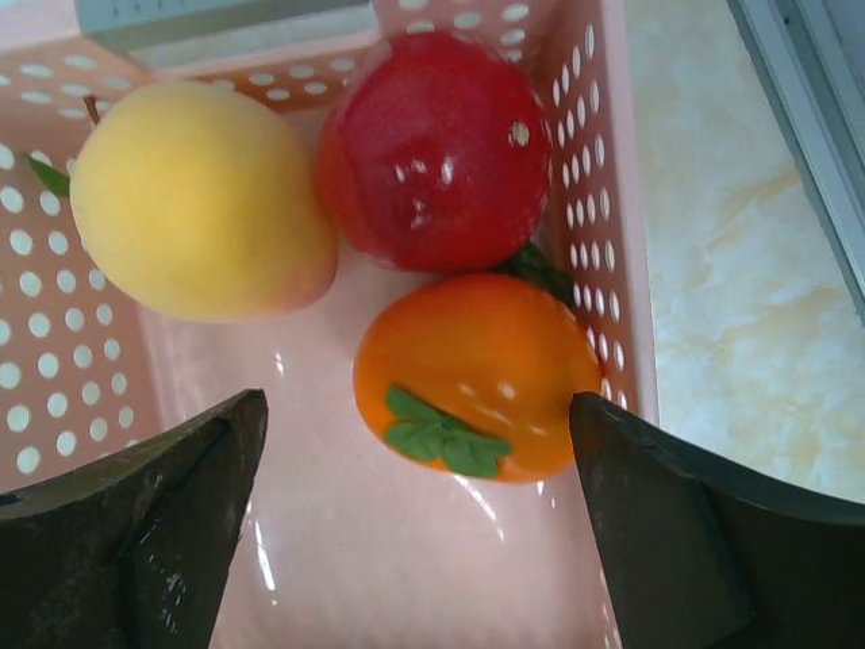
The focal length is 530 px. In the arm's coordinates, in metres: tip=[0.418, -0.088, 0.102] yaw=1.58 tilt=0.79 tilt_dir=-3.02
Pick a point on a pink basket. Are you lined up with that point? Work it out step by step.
Pink basket: at (368, 548)
Spot straight below the gripper: (424, 390)
Error right in the picture ≈ -0.034 m
Error up in the picture ≈ -0.090 m
Picture right, in the arm's axes = (cos(yaw), sin(yaw)) = (cos(1.58), sin(1.58)) = (-0.009, 1.000)
Picture up, in the arm's axes = (-sin(yaw), cos(yaw)) = (-1.000, -0.009)
Move = error right × picture right + error up × picture up = -0.034 × (-0.009, 1.000) + (-0.090) × (-1.000, -0.009) = (0.090, -0.033) m
Target = tip + move = (0.418, -0.088) + (0.090, -0.033) = (0.508, -0.121) m
Length of the move = √(0.090² + (-0.033)²) = 0.096 m
Lined up (within 0.02 m)? 0.096 ≥ 0.02, so no
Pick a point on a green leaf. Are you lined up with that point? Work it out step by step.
Green leaf: at (466, 459)
Spot straight below the gripper: (424, 390)
Error right in the picture ≈ 0.013 m
Error up in the picture ≈ -0.022 m
Picture right, in the arm's axes = (cos(yaw), sin(yaw)) = (cos(1.58), sin(1.58)) = (-0.009, 1.000)
Picture up, in the arm's axes = (-sin(yaw), cos(yaw)) = (-1.000, -0.009)
Move = error right × picture right + error up × picture up = 0.013 × (-0.009, 1.000) + (-0.022) × (-1.000, -0.009) = (0.022, 0.013) m
Target = tip + move = (0.418, -0.088) + (0.022, 0.013) = (0.440, -0.075) m
Length of the move = √(0.022² + 0.013²) = 0.026 m
Lined up (within 0.02 m)? 0.026 ≥ 0.02, so no
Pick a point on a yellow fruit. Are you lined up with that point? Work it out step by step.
Yellow fruit: at (196, 210)
Spot straight below the gripper: (424, 390)
Error right in the picture ≈ -0.067 m
Error up in the picture ≈ 0.054 m
Picture right, in the arm's axes = (cos(yaw), sin(yaw)) = (cos(1.58), sin(1.58)) = (-0.009, 1.000)
Picture up, in the arm's axes = (-sin(yaw), cos(yaw)) = (-1.000, -0.009)
Move = error right × picture right + error up × picture up = -0.067 × (-0.009, 1.000) + 0.054 × (-1.000, -0.009) = (-0.053, -0.067) m
Target = tip + move = (0.418, -0.088) + (-0.053, -0.067) = (0.365, -0.155) m
Length of the move = √((-0.053)² + (-0.067)²) = 0.085 m
Lined up (within 0.02 m)? 0.085 ≥ 0.02, so no
